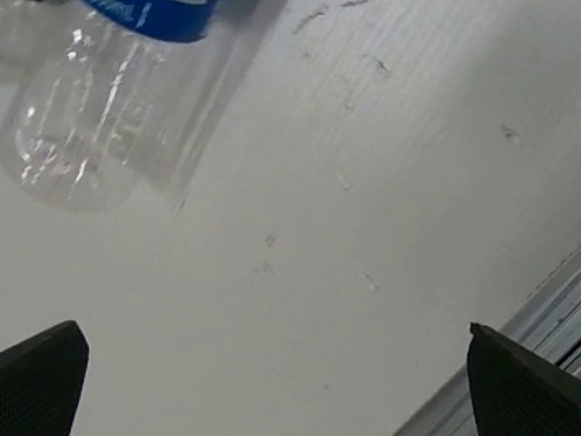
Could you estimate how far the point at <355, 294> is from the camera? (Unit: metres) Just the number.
0.300
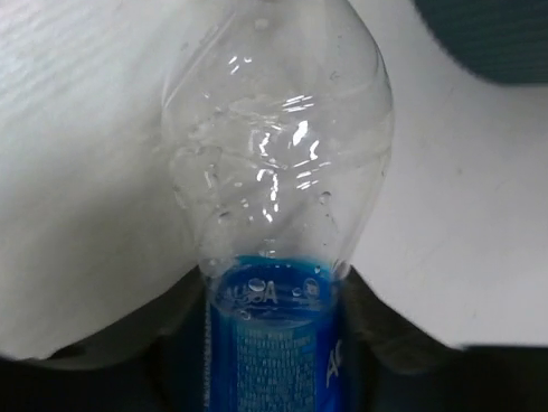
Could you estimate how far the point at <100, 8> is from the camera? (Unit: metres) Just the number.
0.135
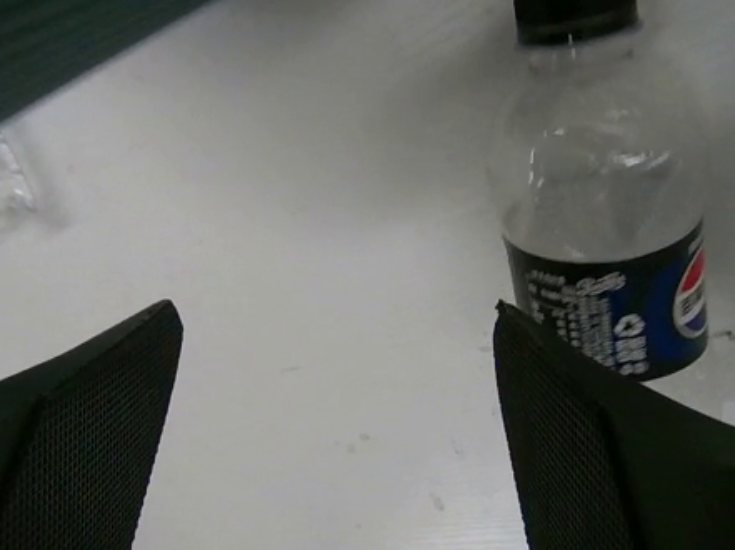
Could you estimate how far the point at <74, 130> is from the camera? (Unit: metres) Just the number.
0.304
